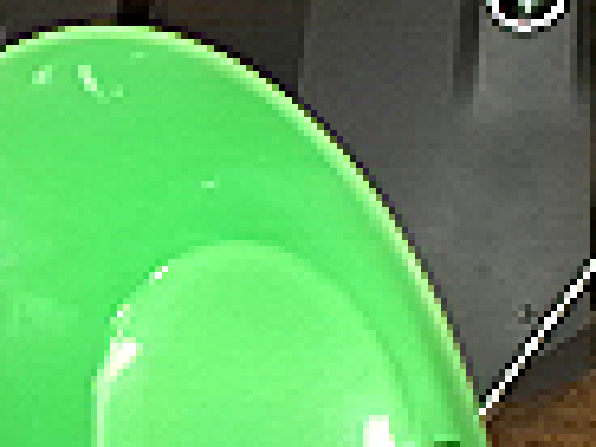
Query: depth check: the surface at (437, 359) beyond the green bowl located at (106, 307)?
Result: No.
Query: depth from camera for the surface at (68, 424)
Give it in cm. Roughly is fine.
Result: Approx. 19 cm.
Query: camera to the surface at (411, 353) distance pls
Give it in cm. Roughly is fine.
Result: Approx. 13 cm.
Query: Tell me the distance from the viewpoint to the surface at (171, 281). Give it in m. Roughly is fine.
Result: Approx. 0.19 m.
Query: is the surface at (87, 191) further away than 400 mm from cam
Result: No.
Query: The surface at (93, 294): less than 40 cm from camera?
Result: Yes.
